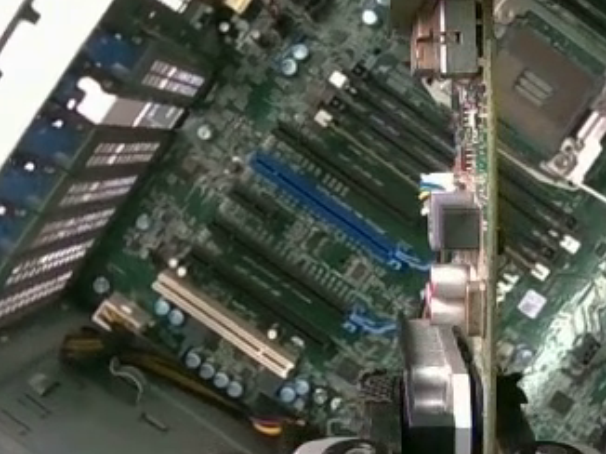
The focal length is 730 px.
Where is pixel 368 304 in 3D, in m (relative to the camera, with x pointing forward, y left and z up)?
(0.399, -0.036, -0.042)

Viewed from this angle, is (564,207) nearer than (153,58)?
No

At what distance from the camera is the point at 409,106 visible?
1.254 ft

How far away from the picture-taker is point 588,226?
0.381 meters

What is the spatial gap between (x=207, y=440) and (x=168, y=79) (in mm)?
176

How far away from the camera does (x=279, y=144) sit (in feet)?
1.296

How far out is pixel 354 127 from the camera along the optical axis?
38.9 centimetres

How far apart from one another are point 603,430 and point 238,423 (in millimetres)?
199

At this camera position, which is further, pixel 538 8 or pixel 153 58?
pixel 538 8

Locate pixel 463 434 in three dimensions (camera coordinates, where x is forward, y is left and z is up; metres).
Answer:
(0.122, -0.027, -0.035)

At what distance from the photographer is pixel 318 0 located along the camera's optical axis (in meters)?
0.377

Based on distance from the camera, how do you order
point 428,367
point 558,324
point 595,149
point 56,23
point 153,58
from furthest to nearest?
point 558,324, point 595,149, point 153,58, point 56,23, point 428,367

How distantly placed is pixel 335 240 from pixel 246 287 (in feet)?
0.176

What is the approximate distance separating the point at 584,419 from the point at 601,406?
1.2 cm

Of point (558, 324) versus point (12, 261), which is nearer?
point (12, 261)

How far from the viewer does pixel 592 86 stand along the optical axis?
370 mm

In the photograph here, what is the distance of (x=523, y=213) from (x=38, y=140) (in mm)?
238

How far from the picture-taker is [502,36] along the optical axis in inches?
14.71

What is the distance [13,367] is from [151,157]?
122 millimetres

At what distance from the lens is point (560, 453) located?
10.9 centimetres

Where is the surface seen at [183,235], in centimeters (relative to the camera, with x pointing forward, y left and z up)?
(40.8, 6.3, -0.4)

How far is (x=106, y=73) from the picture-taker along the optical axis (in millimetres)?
292

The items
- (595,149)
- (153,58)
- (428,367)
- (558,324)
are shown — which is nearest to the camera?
(428,367)
